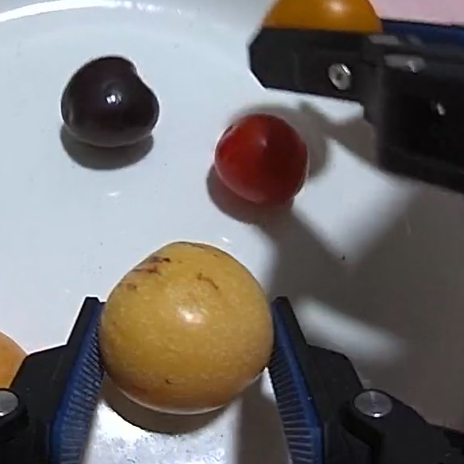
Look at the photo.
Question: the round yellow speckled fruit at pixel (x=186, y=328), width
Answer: 4 centimetres.

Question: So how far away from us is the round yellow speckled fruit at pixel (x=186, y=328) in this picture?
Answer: 10 centimetres.

